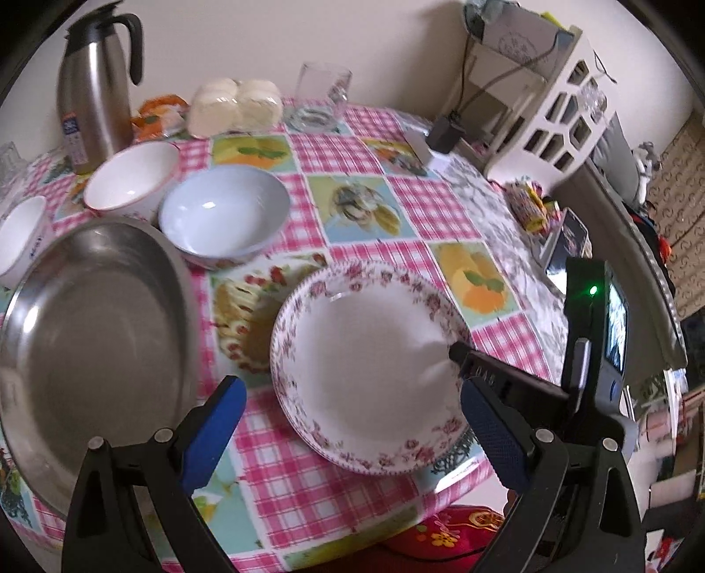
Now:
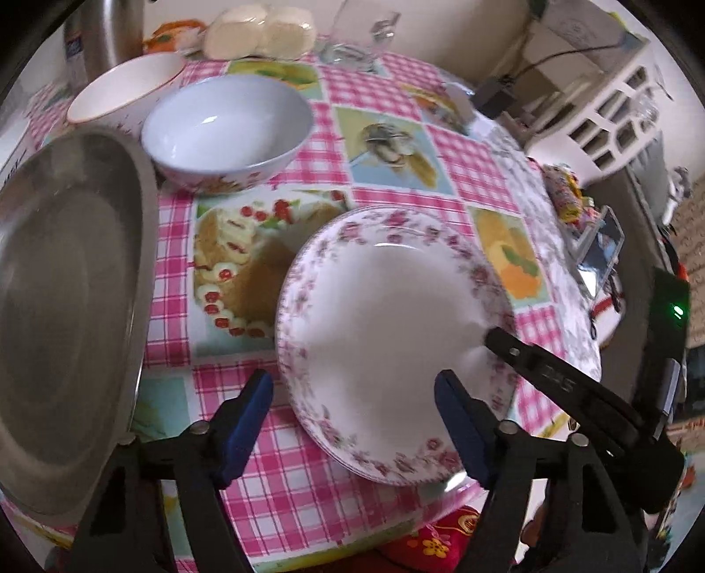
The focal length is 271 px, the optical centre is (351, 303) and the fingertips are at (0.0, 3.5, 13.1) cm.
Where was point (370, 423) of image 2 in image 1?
[353, 431]
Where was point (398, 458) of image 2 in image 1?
[380, 457]
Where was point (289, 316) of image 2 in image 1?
[279, 357]
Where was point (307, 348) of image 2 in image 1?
[296, 379]
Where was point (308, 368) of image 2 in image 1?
[299, 393]
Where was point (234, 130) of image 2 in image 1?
[229, 214]
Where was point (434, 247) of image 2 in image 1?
[390, 287]
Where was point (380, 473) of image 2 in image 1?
[364, 467]
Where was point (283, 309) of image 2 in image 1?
[274, 353]
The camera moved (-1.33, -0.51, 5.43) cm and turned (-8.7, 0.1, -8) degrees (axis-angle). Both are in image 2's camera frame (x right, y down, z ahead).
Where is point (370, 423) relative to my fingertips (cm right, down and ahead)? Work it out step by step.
Match in image 1: (353, 431)
Lens distortion: small
With the camera's turn undone = (353, 431) rotated by (8.7, -0.1, 8) degrees = (338, 383)
Parallax in y = 383 - 423 = -40 px
Pixels from centre = 383 - 303 = 80 px
Depth = (focal length · move down - pixels from centre · move ahead) / parallax = (271 · (-0.51) - 80 · 5.43) / (-40) = (-138.21 - 434.4) / (-40) = -572.61 / (-40) = 14.3 cm
Right of the camera ≈ 1.1 cm
Down from the camera ≈ 6.8 cm
From the fingertips = (right, down, depth) - fingertips = (1.1, 6.8, 14.3) - (0.0, 3.5, 13.1) = (1.1, 3.3, 1.2) cm
Would closing now pinch that exact spot? no
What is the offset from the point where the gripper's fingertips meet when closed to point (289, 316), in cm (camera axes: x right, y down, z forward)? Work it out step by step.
Match in image 1: (279, 357)
Lens distortion: too large to triangulate
Estimated depth ≈ 13.8 cm
Right of the camera = (x - centre x) · depth / focal length = (289 - 351) · 13.8 / 271 = -3.2 cm
Down from the camera = (y - centre y) · depth / focal length = (316 - 303) · 13.8 / 271 = 0.7 cm
From the fingertips = (right, down, depth) - fingertips = (-3.2, 0.7, 13.8) - (0.0, 3.5, 13.1) = (-3.2, -2.8, 0.7) cm
Would closing now pinch that exact spot? no
